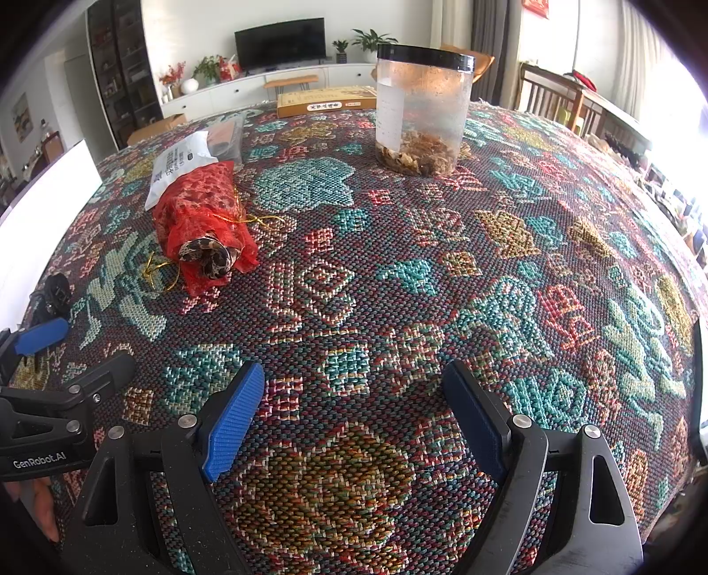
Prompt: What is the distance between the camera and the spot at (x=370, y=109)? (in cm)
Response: Approximately 37.6 cm.

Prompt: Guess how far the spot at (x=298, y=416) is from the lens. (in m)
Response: Approximately 0.109 m.

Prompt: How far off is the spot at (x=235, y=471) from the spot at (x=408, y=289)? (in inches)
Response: Approximately 5.0 in.

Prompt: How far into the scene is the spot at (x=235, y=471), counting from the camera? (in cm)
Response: Approximately 9.2 cm.

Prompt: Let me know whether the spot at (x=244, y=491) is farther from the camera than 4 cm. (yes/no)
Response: Yes.

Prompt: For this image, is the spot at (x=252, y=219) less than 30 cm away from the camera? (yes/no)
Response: Yes.

